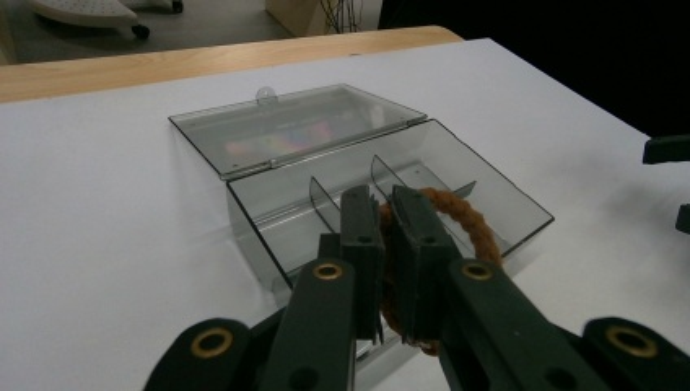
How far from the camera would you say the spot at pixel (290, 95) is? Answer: 35.1 centimeters.
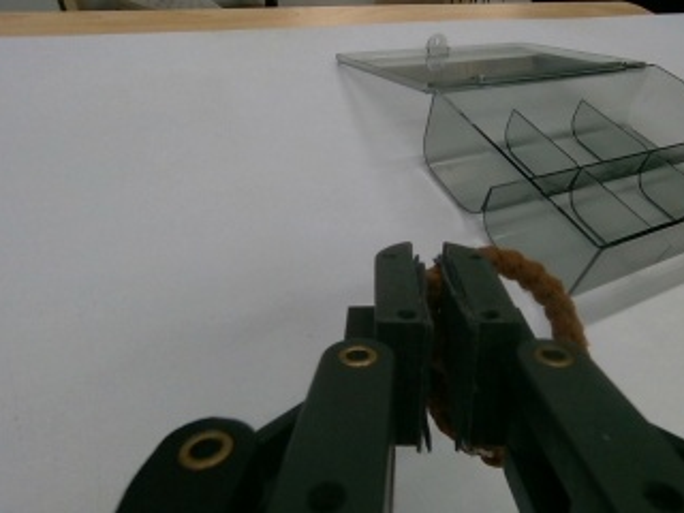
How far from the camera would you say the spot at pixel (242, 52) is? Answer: 33.6 centimeters.
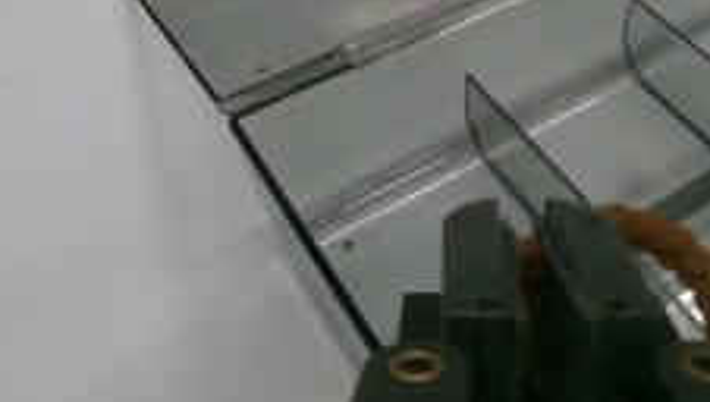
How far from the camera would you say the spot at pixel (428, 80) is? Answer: 17.3 centimeters.
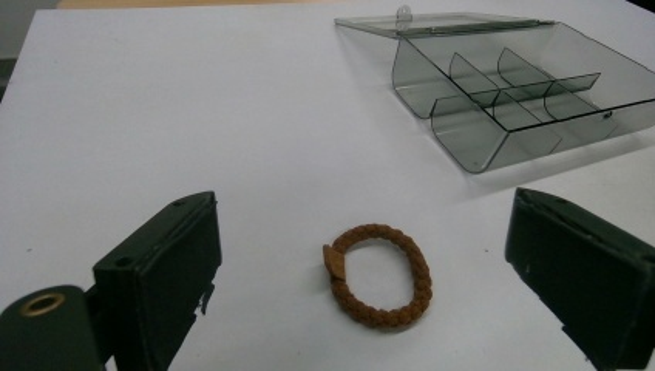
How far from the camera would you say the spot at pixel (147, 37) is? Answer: 30.3 centimeters.
